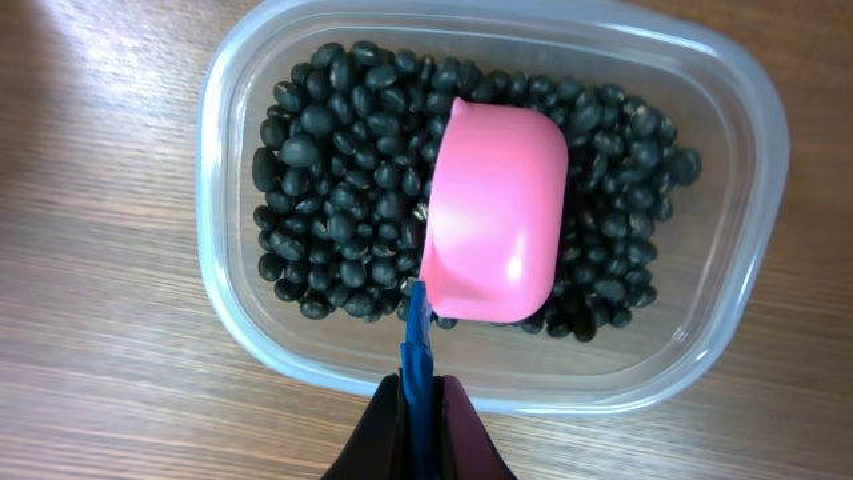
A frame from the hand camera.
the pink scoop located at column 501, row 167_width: 1.6 inches
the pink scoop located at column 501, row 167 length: 2.6 inches
